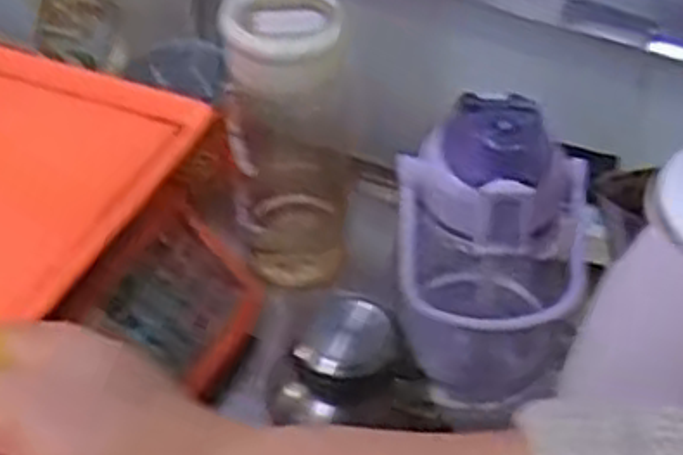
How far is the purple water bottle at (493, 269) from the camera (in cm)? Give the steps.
Endpoints: (491, 94), (491, 407)
Physical span ≈ 19.0 cm
Apparent span = 407 − 94 = 313 px
Focal length ≈ 1050 px
Depth = focal length × physical span / apparent span = 1050 × 19.0 / 313 = 63.7 cm
